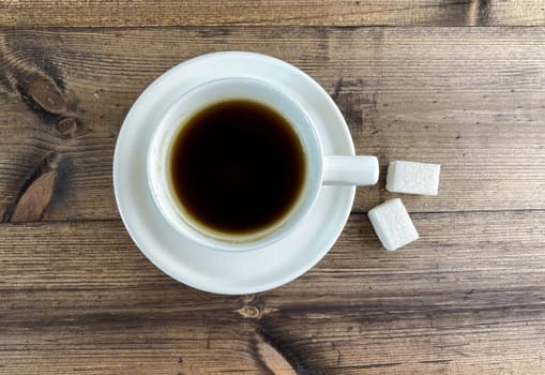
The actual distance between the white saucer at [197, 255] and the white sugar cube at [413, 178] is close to 143 mm.
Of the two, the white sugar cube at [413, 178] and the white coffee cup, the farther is the white sugar cube.
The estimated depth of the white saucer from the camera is 466 mm.
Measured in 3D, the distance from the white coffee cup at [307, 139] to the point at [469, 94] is 138 mm.
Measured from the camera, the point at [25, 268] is 509 mm away.
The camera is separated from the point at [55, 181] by 506 mm.
